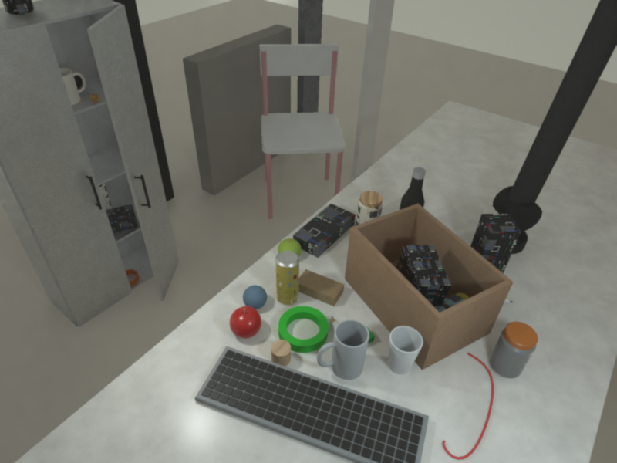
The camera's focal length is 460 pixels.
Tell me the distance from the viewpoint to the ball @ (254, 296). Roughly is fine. 105cm
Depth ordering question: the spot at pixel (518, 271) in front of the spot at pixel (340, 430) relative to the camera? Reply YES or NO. NO
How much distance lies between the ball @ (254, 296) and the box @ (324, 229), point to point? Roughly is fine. 31cm
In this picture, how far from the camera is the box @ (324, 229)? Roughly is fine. 125cm
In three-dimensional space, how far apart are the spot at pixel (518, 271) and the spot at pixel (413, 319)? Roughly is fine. 44cm
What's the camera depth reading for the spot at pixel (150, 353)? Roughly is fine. 98cm
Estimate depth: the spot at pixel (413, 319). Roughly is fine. 94cm
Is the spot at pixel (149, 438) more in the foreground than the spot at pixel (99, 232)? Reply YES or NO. YES
